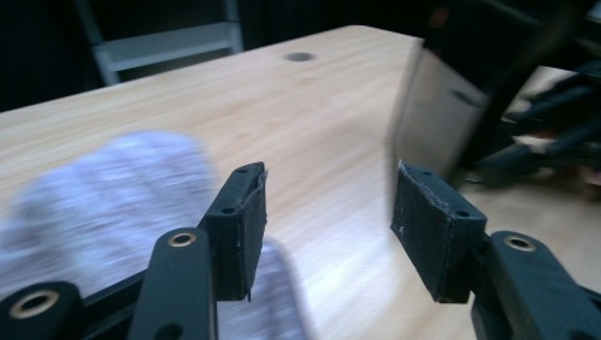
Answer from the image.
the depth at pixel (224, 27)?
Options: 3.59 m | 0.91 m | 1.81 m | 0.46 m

1.81 m

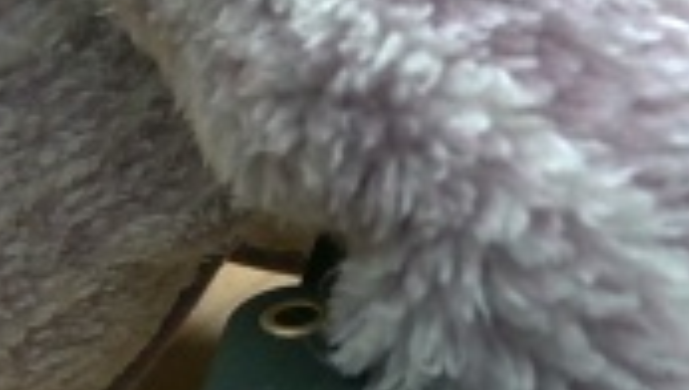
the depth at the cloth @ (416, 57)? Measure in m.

0.06 m.

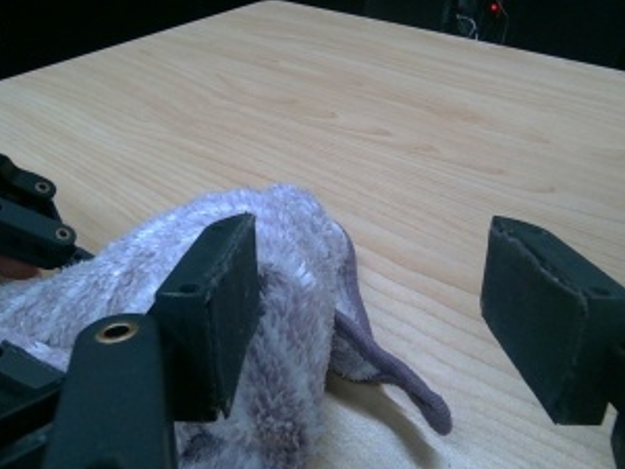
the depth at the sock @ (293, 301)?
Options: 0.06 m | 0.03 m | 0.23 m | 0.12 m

0.12 m

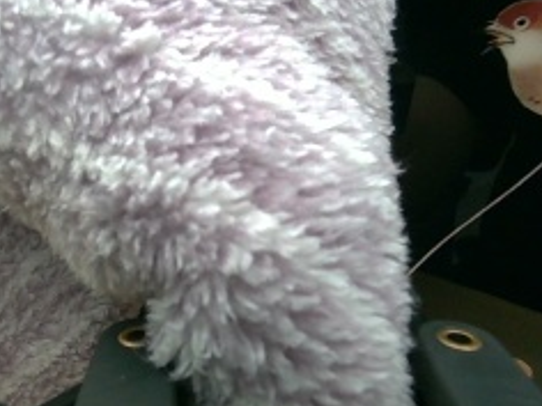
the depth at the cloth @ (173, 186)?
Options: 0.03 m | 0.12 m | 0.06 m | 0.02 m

0.06 m

